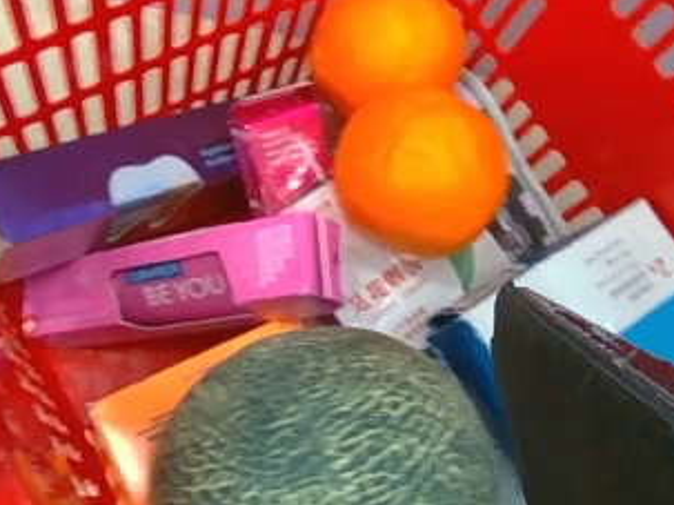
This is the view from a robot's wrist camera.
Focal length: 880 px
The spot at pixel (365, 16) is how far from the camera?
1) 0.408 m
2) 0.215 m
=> 1) 0.408 m
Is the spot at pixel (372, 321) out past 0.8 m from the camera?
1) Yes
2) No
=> 2) No
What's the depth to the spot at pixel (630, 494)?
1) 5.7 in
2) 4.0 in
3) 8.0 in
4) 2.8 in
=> 2) 4.0 in
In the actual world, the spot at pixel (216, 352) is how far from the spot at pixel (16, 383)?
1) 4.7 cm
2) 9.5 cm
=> 2) 9.5 cm
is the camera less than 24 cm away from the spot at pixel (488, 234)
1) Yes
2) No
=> 2) No
